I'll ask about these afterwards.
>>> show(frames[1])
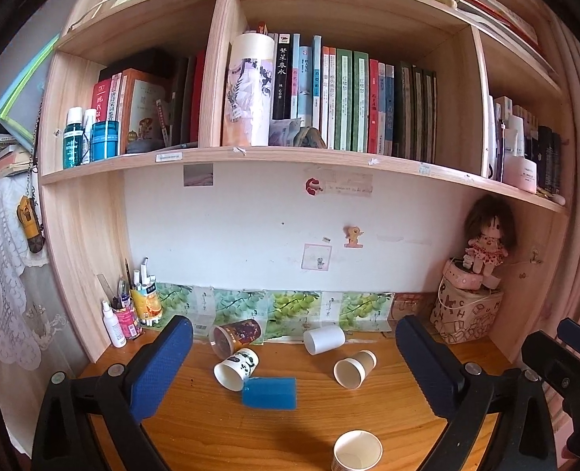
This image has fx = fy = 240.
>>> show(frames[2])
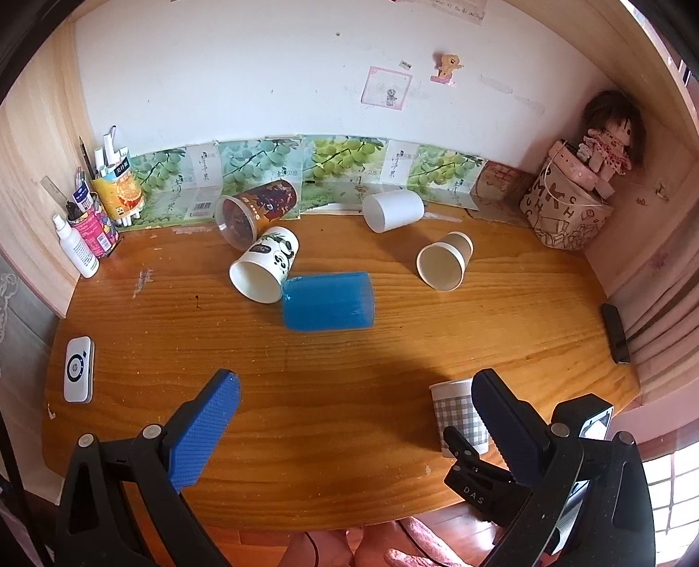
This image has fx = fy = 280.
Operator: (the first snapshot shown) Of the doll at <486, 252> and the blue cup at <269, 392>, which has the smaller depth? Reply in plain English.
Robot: That would be the blue cup.
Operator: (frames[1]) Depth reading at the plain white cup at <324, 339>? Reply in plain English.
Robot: Looks like 53.6 cm.
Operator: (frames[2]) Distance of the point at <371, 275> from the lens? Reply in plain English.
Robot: The depth is 39.8 cm.
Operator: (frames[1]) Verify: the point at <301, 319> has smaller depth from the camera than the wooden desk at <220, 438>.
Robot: No.
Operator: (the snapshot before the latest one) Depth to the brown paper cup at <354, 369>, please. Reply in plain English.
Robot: It's about 42.6 cm away.
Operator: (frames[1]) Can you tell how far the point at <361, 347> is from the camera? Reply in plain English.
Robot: About 56.9 cm.
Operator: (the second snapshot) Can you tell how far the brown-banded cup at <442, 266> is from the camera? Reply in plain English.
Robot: Approximately 37.2 cm.
